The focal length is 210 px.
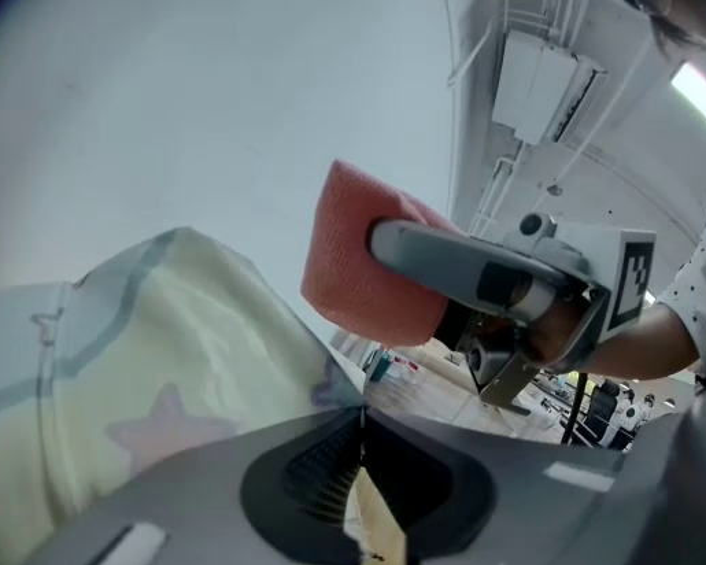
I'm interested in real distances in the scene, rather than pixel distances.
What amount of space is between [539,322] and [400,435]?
0.10 m

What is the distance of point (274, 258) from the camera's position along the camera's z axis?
463 mm

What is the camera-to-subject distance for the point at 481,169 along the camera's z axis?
2.63 metres

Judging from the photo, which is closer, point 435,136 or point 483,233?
point 435,136

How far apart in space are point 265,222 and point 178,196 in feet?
0.57

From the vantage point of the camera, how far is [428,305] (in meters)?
0.12

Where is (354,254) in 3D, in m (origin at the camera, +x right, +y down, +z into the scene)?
(0.001, -0.016, 0.118)

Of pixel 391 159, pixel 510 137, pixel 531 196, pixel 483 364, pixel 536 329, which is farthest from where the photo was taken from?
pixel 531 196

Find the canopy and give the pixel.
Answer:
[126, 369]

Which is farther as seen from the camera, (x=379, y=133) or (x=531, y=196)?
(x=531, y=196)

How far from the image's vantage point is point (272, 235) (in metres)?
0.43

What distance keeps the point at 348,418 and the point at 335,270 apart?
82 millimetres

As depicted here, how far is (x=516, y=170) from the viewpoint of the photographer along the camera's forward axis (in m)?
1.82

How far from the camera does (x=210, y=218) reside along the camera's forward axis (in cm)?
29.9

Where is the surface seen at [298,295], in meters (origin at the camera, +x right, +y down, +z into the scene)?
(-0.160, 0.037, 0.595)

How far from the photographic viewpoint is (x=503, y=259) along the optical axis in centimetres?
8.6

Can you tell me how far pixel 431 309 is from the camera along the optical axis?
125 mm

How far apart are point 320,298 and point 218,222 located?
0.30m
